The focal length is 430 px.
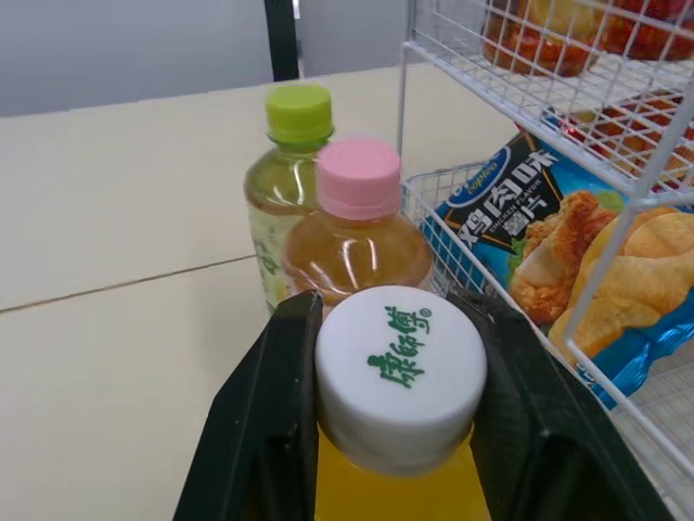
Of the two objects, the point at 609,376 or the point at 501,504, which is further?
the point at 609,376

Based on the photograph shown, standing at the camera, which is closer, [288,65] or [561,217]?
[561,217]

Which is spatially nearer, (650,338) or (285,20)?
(650,338)

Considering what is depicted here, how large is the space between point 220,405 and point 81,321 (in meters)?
0.289

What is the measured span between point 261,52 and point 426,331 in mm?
799

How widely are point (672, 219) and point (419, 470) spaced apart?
0.645 feet

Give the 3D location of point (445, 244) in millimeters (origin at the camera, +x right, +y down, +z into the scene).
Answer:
(65, -11, 291)

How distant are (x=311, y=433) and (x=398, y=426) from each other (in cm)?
1.4

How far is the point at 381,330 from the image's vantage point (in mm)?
77

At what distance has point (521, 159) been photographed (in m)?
0.257

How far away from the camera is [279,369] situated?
0.065m

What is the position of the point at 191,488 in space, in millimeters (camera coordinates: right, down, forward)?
(-21, 30, 55)

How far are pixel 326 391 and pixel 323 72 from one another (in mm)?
853

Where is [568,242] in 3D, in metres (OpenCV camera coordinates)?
(0.113, -0.010, 0.217)

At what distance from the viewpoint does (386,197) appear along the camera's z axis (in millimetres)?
142

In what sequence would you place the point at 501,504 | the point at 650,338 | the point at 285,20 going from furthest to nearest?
1. the point at 285,20
2. the point at 650,338
3. the point at 501,504

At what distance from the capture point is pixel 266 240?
0.695 feet

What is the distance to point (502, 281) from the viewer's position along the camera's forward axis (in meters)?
0.241

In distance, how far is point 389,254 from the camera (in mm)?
150

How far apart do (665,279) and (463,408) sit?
0.180m

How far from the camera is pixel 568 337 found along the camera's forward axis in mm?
172

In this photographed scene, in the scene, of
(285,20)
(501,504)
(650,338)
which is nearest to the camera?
(501,504)

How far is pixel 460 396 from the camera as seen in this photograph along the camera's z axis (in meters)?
0.068
